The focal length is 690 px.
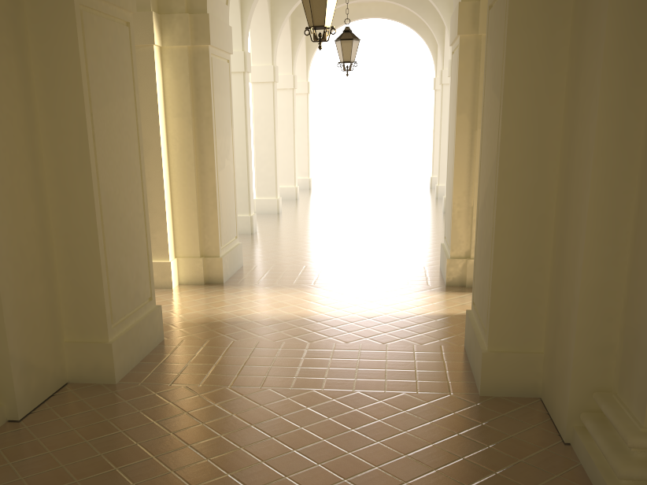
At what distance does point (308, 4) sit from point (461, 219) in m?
3.85

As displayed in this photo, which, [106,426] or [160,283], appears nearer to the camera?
[106,426]

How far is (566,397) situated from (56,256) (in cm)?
470

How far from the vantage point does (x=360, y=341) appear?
312 inches

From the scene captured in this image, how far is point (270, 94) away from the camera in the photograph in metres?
19.5

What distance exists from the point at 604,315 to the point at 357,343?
10.7 ft

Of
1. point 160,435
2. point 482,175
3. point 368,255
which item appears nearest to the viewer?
point 160,435

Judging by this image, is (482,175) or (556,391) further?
(482,175)

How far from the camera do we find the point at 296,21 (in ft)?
75.1

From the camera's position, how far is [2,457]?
506cm

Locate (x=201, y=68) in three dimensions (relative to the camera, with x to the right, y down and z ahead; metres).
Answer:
(-1.83, -2.55, 10.57)

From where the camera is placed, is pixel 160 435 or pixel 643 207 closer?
pixel 643 207

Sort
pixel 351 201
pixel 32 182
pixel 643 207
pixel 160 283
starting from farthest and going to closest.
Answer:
pixel 351 201
pixel 160 283
pixel 32 182
pixel 643 207

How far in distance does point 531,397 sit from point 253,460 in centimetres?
270

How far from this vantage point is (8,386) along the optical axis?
18.7ft

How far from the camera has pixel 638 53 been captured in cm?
480

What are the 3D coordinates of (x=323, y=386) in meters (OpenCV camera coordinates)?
(0.00, 1.38, 6.51)

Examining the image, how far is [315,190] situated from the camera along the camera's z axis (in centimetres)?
2680

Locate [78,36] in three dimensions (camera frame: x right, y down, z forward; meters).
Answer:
(-2.13, -1.77, 6.16)

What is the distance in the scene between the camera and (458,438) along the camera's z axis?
5376 mm

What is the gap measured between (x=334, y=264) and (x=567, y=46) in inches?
284

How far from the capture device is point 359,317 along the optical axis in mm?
8943

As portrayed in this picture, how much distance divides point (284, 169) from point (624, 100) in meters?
19.1
